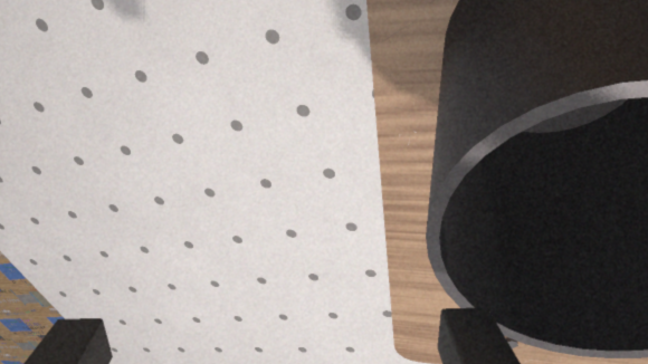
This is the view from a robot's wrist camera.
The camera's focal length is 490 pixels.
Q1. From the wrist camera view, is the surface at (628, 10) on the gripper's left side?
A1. no

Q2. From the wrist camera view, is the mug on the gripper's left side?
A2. no

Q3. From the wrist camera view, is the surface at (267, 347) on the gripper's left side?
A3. yes

